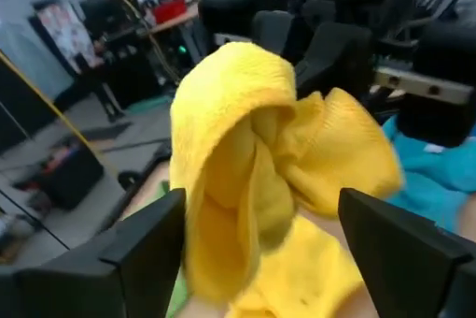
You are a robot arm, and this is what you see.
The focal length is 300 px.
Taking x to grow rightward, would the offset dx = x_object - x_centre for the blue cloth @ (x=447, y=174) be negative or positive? Positive.
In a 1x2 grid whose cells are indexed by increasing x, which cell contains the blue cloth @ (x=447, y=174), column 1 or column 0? Column 1.
